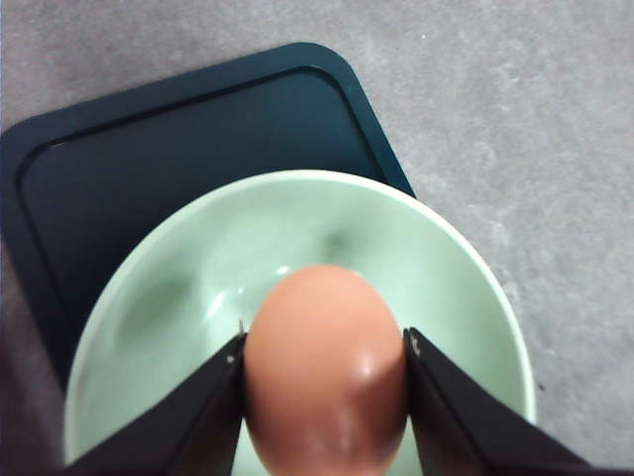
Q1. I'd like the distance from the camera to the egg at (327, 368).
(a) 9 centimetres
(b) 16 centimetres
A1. (a)

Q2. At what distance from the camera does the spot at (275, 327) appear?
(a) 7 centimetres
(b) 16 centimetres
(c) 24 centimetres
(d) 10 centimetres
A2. (d)

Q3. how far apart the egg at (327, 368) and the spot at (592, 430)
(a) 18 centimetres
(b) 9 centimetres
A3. (a)

